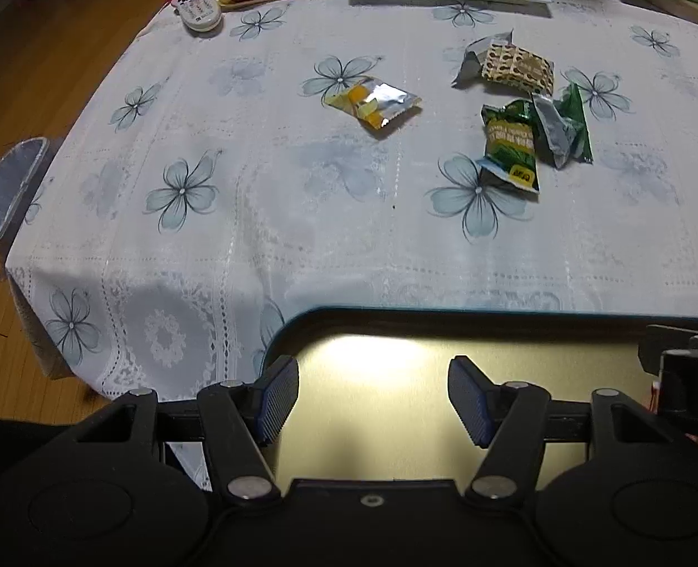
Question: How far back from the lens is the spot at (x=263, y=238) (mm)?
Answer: 294

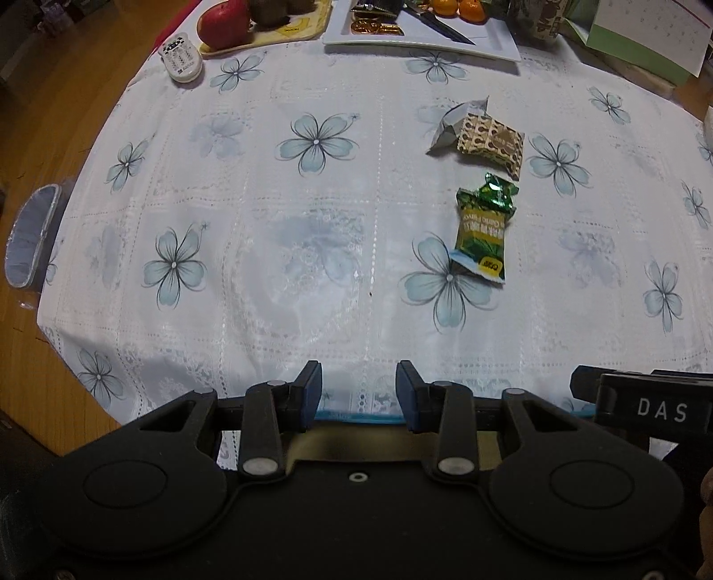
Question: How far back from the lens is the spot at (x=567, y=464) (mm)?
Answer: 53

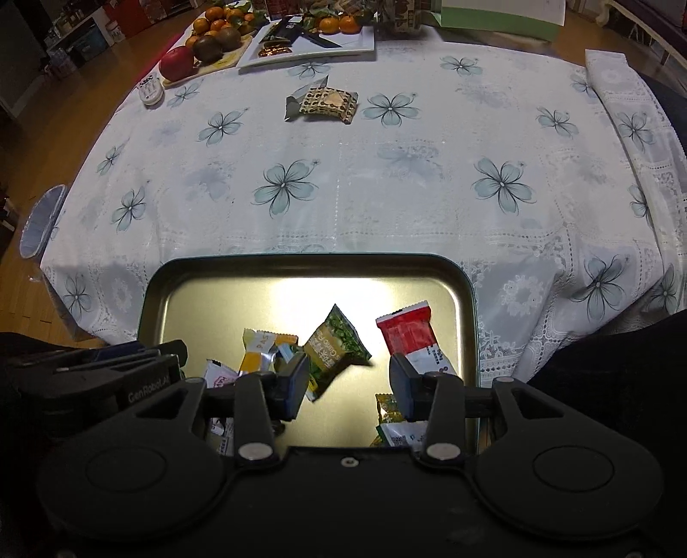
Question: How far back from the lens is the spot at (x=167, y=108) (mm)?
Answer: 456

